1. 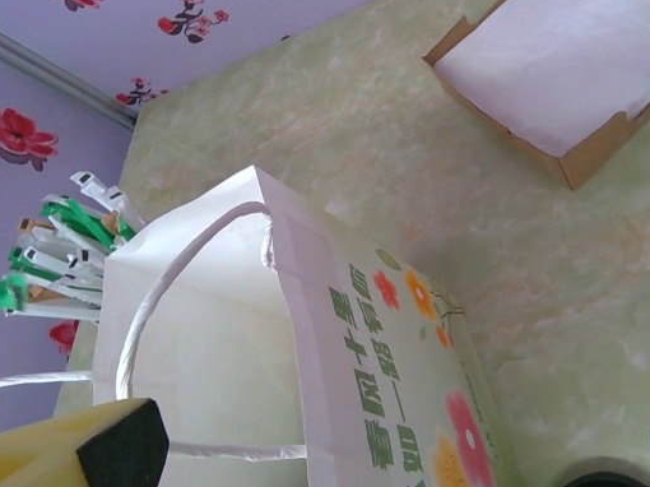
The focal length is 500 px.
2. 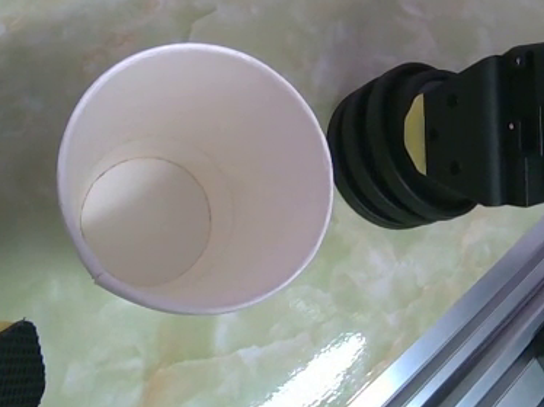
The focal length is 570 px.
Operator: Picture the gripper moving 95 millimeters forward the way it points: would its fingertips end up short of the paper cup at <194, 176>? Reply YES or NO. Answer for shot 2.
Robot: YES
